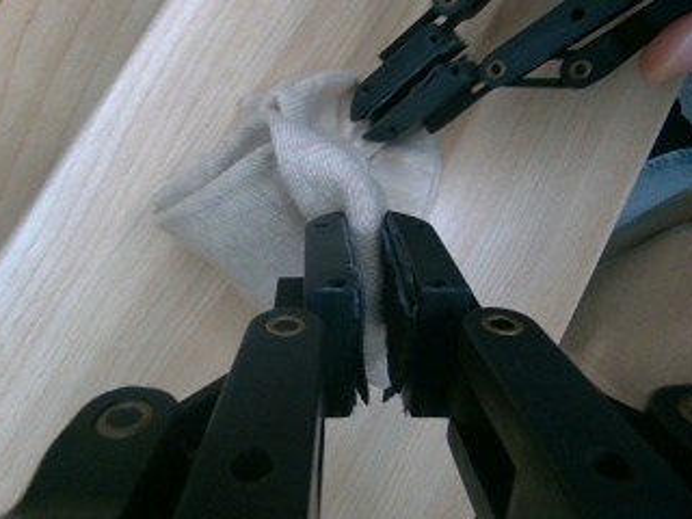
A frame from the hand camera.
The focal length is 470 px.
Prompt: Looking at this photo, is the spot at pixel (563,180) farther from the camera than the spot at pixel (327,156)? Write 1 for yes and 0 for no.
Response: 1

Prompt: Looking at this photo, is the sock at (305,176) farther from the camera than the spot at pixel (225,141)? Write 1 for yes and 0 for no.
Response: 0

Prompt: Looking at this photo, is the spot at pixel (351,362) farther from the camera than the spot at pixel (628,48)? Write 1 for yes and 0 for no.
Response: 0

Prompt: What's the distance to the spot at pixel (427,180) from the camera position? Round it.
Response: 0.17 m.

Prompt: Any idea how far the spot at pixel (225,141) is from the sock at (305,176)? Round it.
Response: roughly 0.06 m

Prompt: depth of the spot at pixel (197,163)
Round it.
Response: The spot at pixel (197,163) sits about 0.16 m away.

